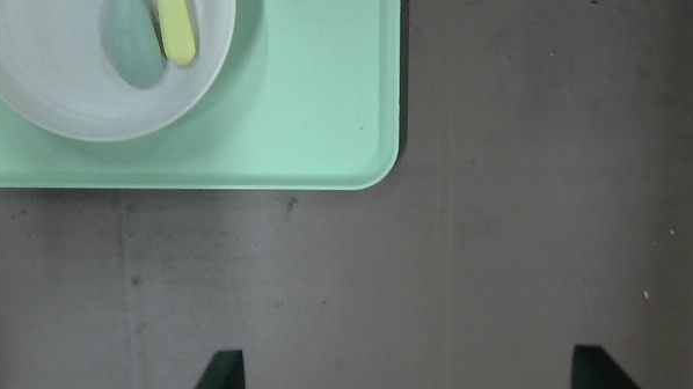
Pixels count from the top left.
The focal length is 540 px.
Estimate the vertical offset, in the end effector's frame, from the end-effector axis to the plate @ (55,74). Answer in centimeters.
10.2 centimeters up
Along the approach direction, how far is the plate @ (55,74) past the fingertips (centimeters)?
about 24.5 centimeters
